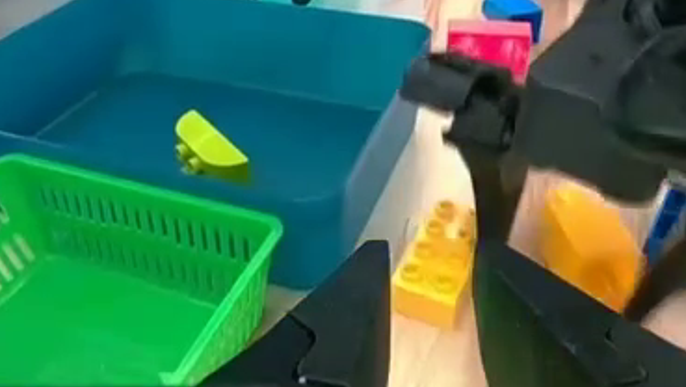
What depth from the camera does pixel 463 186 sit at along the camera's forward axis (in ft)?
1.175

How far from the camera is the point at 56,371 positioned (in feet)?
0.892

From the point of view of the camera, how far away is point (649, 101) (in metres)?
0.161

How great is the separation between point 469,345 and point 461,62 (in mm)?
127

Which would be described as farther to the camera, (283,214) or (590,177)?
(283,214)

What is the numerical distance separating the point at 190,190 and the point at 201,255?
32 millimetres

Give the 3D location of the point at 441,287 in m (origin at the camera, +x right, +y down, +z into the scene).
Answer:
(0.045, 0.043, 0.274)

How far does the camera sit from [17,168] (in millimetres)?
295

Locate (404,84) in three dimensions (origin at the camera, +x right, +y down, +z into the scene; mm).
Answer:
(27, -47, 259)

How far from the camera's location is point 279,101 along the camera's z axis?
0.439 meters

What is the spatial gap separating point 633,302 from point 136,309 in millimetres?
224

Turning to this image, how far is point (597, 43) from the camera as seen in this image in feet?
0.604

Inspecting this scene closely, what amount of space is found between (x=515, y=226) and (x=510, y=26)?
0.188 m

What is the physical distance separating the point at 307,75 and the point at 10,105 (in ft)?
0.629

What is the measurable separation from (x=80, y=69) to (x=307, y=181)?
19.8 centimetres

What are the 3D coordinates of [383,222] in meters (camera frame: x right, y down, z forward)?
(0.023, 0.016, 0.339)

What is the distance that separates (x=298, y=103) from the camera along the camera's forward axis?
43.6 centimetres

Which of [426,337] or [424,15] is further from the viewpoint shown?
[424,15]

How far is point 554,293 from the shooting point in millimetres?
81

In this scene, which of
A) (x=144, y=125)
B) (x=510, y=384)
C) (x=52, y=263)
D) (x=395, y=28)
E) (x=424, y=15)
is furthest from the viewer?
(x=424, y=15)

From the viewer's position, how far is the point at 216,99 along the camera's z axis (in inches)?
17.41

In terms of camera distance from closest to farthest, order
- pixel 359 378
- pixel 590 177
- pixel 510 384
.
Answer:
pixel 359 378
pixel 510 384
pixel 590 177

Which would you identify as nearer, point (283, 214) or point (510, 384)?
point (510, 384)
